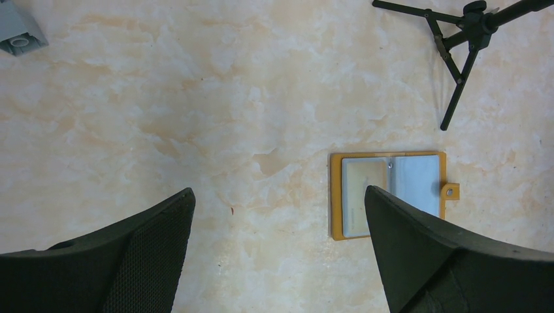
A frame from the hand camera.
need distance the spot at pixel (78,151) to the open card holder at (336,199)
about 0.281m

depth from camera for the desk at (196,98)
about 0.307m

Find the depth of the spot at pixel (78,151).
about 0.282m

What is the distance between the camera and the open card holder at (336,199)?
about 0.335m

